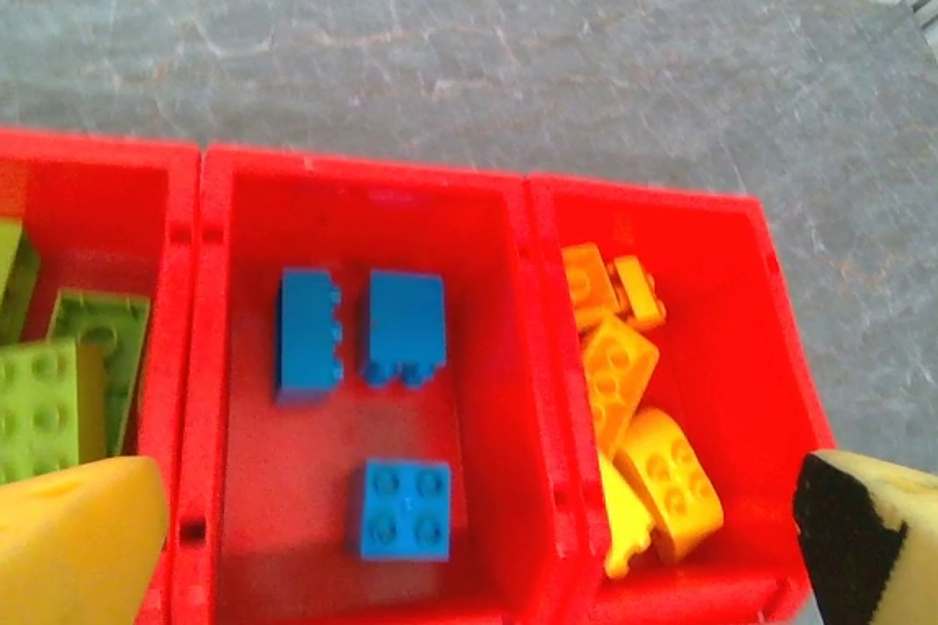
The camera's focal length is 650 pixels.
In standard image coordinates, is the x value of the blue brick @ (308, 296) less than half the image width?
A: no B: yes
B

From the camera's perspective, should a hand pushing the yellow brick @ (658, 462) sideways toward the gripper start on its right or left side?
A: left B: right
B

From the camera's viewpoint, should the blue lego @ (403, 494) be moved left or right to close the sideways gap to the lime green lego @ (105, 321)?
A: right B: left
B

Laying a cloth over one half of the frame, left or right, which half leaves the lime green lego @ (105, 321) covered?
A: right B: left
B

If this photo were rotated 90 degrees counterclockwise, would the yellow brick @ (658, 462) end up above or below the blue lego @ (403, 494)?
A: below B: above
B

